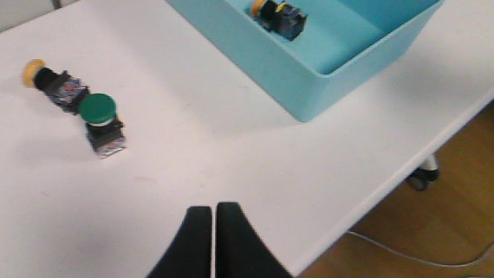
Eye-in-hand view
the green button at pixel [98, 107] physical width ... 36 millimetres
the box at pixel [367, 8] depth estimate ... 646 millimetres
depth of the green button at pixel [98, 107] ... 440 millimetres
